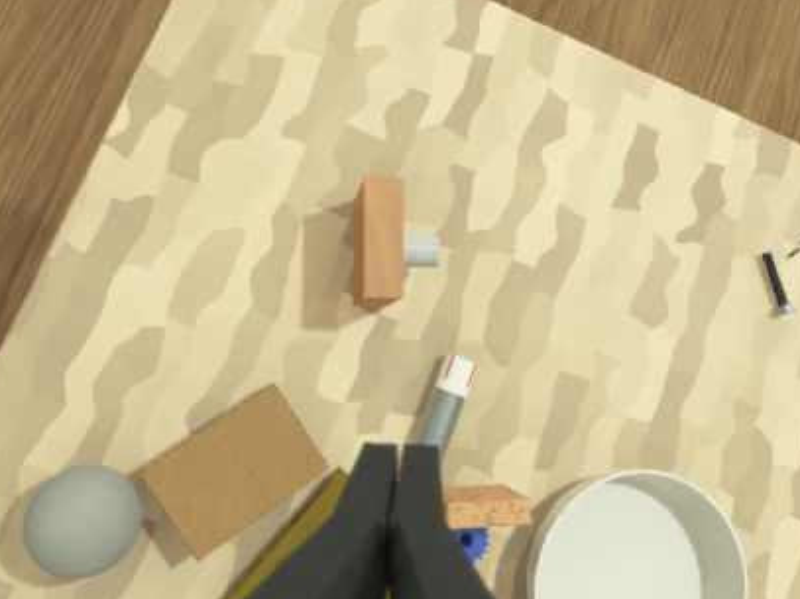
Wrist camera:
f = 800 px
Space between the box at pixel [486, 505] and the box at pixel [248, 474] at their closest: 64mm
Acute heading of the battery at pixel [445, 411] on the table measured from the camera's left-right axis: 68 degrees
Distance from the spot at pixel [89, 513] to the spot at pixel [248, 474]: 79mm
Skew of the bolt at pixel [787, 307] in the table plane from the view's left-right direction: 73 degrees
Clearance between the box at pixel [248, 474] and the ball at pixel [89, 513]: 6mm
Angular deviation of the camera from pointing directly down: 10 degrees
